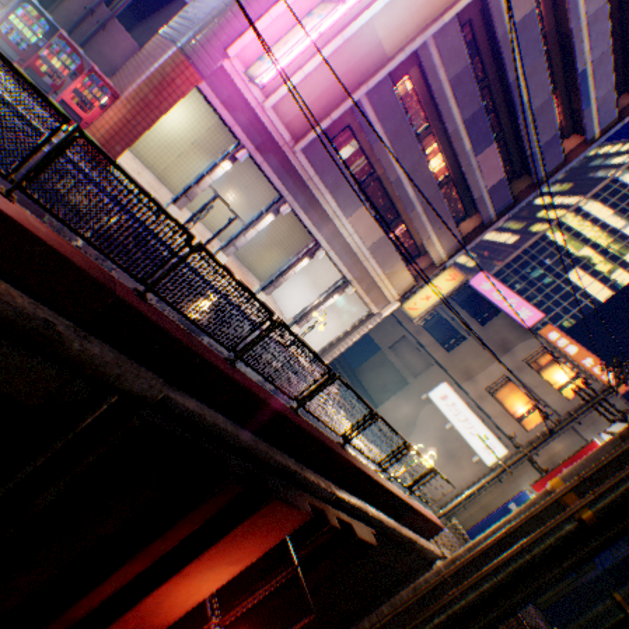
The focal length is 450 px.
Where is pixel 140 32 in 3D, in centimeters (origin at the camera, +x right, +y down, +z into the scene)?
(-809, -1304, 2043)

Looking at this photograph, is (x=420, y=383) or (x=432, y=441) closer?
(x=432, y=441)

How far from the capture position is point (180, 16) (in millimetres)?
17147

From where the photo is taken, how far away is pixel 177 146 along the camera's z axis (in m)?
22.4

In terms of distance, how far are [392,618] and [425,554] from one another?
7.82 feet

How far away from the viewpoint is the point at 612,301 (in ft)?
187

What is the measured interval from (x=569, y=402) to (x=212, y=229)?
904 inches

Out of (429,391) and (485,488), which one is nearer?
(485,488)

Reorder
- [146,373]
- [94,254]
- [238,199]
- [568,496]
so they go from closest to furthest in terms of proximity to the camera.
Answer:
[146,373] < [94,254] < [568,496] < [238,199]

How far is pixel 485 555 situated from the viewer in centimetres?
1447

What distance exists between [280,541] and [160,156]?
19.1 meters

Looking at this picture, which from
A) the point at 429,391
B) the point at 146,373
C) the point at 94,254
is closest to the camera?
the point at 146,373

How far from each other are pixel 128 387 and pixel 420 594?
1254cm

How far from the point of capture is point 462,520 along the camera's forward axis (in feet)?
85.3

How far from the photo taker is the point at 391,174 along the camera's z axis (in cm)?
1936

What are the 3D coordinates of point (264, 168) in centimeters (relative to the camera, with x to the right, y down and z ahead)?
(-198, -559, 1716)

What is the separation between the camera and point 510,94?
19.6 meters

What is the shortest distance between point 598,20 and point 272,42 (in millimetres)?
14297

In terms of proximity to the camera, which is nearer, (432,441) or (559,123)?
(559,123)

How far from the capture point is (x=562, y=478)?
570 inches

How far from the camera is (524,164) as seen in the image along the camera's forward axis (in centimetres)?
2364

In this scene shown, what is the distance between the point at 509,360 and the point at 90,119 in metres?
26.9

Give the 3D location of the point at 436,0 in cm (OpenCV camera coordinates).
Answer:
(432, -1121, 1623)
